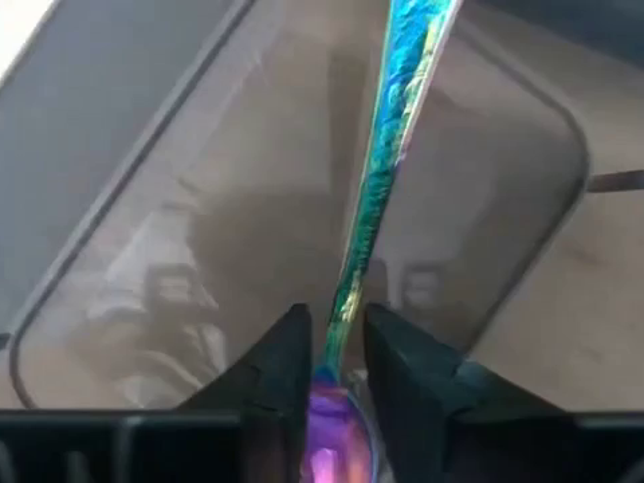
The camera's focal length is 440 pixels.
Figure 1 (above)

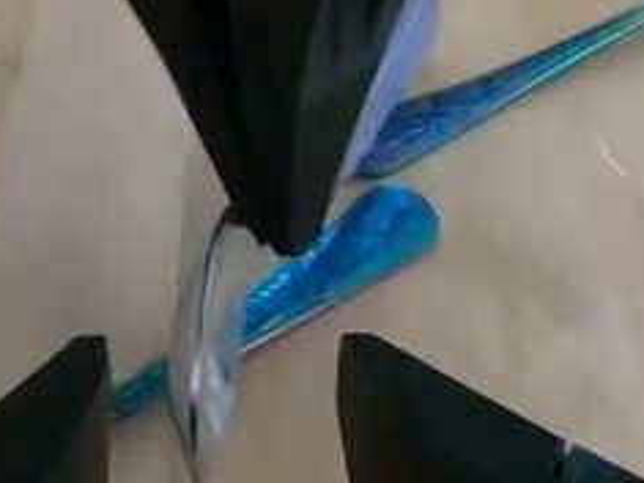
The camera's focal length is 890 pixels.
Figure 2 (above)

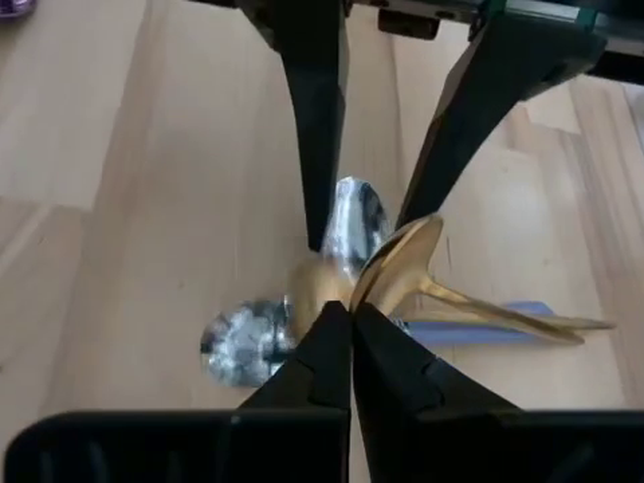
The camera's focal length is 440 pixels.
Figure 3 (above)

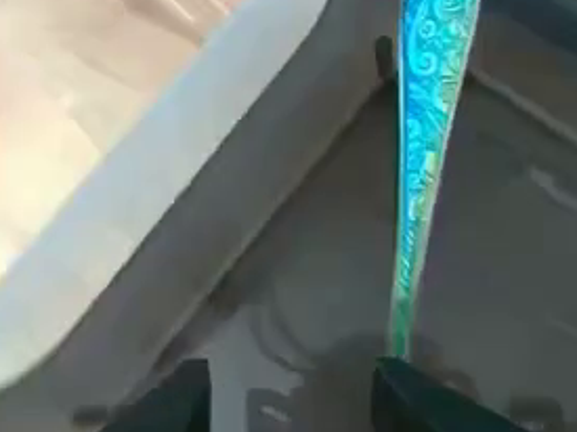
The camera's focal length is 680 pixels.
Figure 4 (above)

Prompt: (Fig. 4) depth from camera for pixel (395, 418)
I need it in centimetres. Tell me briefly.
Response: 9.4 cm, roughly.

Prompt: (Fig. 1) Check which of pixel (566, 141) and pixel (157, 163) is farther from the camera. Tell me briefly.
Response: Farther: pixel (157, 163)

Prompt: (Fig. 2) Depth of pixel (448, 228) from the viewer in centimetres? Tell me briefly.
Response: About 20.9 cm from the camera.

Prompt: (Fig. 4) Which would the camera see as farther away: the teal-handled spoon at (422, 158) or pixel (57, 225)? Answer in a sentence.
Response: It would be pixel (57, 225).

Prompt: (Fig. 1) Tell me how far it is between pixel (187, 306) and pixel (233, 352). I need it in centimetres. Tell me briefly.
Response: About 2.5 cm apart.

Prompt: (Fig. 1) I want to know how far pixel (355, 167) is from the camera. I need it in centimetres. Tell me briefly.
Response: About 15.9 cm from the camera.

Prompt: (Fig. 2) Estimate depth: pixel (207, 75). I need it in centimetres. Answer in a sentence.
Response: Its depth is about 14.7 cm.

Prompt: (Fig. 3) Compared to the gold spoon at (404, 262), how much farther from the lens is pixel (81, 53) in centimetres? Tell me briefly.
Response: 7.3 cm.

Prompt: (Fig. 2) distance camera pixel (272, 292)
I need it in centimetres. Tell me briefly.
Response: Maybe 18.7 cm.

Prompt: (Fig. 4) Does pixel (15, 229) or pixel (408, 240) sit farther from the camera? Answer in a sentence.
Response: Pixel (15, 229) is further away.

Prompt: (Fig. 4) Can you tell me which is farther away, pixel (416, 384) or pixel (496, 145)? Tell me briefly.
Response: pixel (496, 145)

